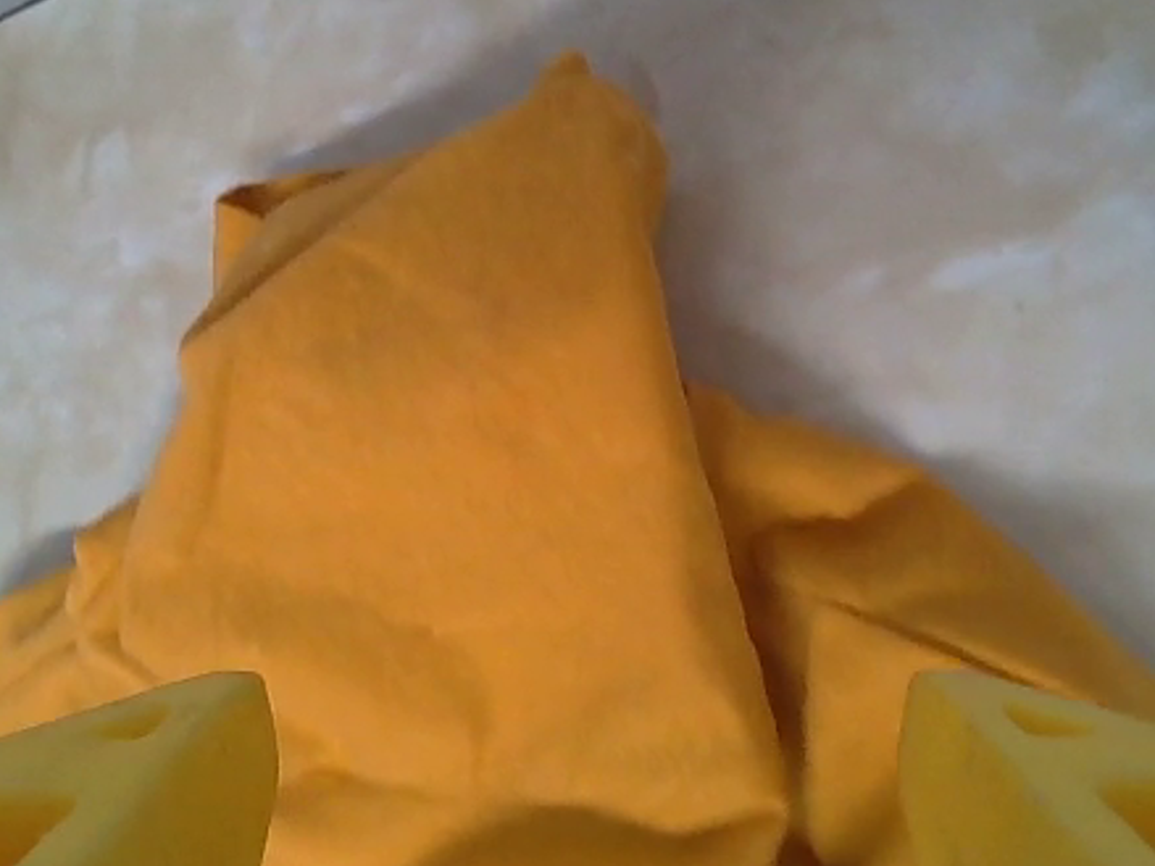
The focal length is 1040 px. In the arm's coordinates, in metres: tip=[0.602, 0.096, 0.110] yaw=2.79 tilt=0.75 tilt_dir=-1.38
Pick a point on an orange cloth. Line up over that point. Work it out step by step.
Orange cloth: pixel (590, 625)
Spot straight below the gripper: (796, 636)
Gap right in the image ≈ -0.031 m
Gap up in the image ≈ 0.001 m
Image right, in the arm's axes = (cos(yaw), sin(yaw)) = (cos(2.79), sin(2.79)) = (-0.939, 0.344)
Image up, in the arm's axes = (-sin(yaw), cos(yaw)) = (-0.344, -0.939)
Move = gap right × image right + gap up × image up = -0.031 × (-0.939, 0.344) + 0.001 × (-0.344, -0.939) = (0.029, -0.012) m
Target = tip + move = (0.602, 0.096) + (0.029, -0.012) = (0.631, 0.084) m
Length of the move = √(0.029² + (-0.012)²) = 0.031 m
Lined up before moving (within 0.02 m)? 0.031 ≥ 0.02, so no
